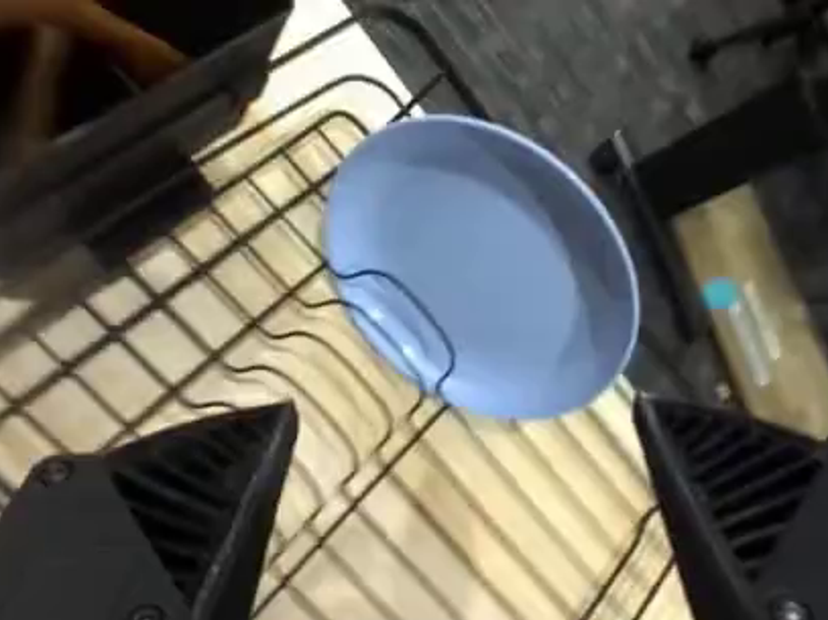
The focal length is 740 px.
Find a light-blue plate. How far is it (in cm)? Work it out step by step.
Pixel: (483, 265)
Opposite edges: (358, 143), (604, 389)
Span in pixels = sqrt((604 - 358)^2 + (389 - 143)^2) = 348 px
Real span ≈ 17.7 cm
Distance = focal length * real span / span in pixels = 740 * 17.7 / 348 = 37.6 cm
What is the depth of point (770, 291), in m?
2.009
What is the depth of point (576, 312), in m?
0.392
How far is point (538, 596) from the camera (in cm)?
46.6
